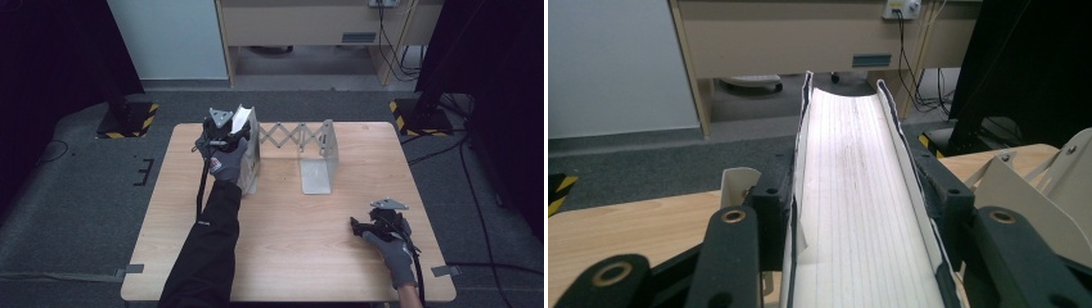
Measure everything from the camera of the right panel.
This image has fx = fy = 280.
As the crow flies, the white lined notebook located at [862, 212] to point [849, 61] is 1.51 metres.
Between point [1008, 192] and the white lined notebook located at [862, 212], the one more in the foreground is the white lined notebook located at [862, 212].
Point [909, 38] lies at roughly 1.48 metres from the camera.
